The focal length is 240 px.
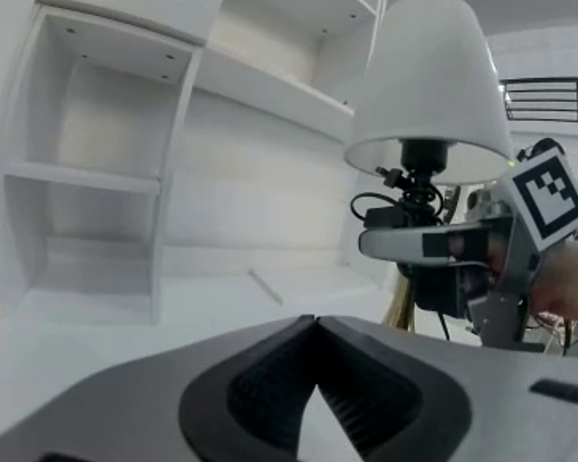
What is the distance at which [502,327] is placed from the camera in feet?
0.44

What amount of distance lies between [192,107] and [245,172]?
230 millimetres

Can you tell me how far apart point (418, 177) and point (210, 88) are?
0.56 m

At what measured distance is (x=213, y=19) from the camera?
306 mm

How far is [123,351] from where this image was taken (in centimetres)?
33.7

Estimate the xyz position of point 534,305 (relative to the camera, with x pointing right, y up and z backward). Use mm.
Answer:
(188, -65, -130)

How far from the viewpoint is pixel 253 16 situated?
53.7cm

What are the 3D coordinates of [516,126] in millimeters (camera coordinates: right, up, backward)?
(4117, 1837, -2958)

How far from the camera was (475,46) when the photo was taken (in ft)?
0.41

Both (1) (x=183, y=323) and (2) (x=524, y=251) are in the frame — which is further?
(1) (x=183, y=323)

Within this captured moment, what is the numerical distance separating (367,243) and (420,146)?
0.10 m

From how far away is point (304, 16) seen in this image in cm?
55.7

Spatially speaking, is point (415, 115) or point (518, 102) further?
point (518, 102)

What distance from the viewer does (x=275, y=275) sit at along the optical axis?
0.75m

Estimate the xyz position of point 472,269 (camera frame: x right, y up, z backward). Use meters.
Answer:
(0.141, -0.033, -0.155)

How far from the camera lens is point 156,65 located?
39.2 centimetres

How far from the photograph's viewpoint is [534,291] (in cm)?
12.7

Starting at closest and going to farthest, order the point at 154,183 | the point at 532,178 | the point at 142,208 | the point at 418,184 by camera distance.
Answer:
1. the point at 532,178
2. the point at 418,184
3. the point at 154,183
4. the point at 142,208

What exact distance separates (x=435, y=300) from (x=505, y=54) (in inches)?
234.46

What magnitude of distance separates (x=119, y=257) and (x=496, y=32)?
622.3cm

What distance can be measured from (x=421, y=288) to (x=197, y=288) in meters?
0.55

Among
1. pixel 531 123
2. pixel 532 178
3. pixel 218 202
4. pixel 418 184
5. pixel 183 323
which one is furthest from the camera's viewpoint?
pixel 531 123
